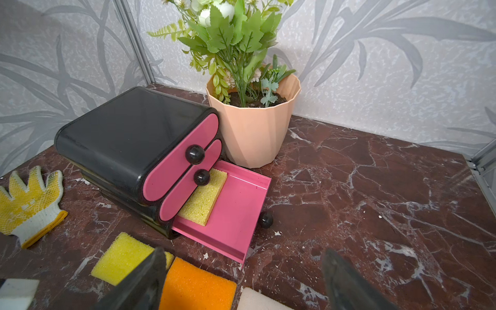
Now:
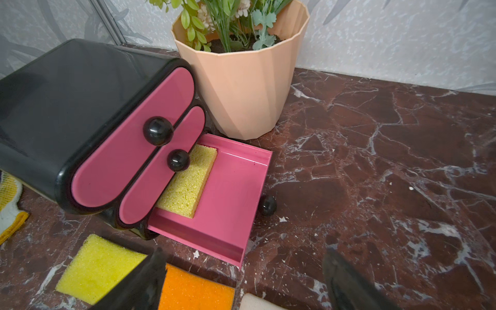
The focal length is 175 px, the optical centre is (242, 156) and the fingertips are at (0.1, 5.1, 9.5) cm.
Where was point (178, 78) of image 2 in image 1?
[210, 120]
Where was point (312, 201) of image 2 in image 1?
[301, 221]
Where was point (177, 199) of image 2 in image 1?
[194, 209]
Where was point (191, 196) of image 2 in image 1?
[206, 207]
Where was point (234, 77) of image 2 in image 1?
[247, 123]
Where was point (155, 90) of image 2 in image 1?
[196, 127]
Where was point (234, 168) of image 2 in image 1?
[240, 189]
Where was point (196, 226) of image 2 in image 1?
[207, 232]
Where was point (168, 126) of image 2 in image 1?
[202, 151]
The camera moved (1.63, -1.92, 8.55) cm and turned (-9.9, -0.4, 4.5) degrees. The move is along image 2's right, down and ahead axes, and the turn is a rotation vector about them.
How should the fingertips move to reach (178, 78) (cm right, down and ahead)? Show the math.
Same point in image 1: (210, 120)
Lens distortion: small
With the camera's turn undone = (210, 120) rotated by (9.9, 0.4, -4.5) degrees = (206, 90)
Shift in x = 206 − 178 = 28 px
Pixels from centre = 206 − 242 = -36 px
Depth = (focal length × move right − pixels from centre × move ahead) / shift = (175 × 1.63 − (-36) × 8.55) / 28 = (285.25 − (-307.8)) / 28 = 593.05 / 28 = 21.2 cm
Right of the camera ≈ -7.7 cm
Down from the camera ≈ -8.8 cm
Offset = (right, down, depth) − fingertips = (-7.7, -8.8, 21.2) − (0.1, 5.1, 9.5) = (-7.8, -13.9, 11.7) cm
Between the fingers? no
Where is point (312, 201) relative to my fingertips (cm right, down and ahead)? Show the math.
Same point in image 1: (301, 221)
Lens distortion: small, but non-square pixels can throw off triangulation
Depth ≈ 29.1 cm
Right of the camera ≈ 11.8 cm
Down from the camera ≈ 7.0 cm
Offset = (right, down, depth) − fingertips = (11.8, 7.0, 29.1) − (0.1, 5.1, 9.5) = (11.7, 1.9, 19.6) cm
Between the fingers? no
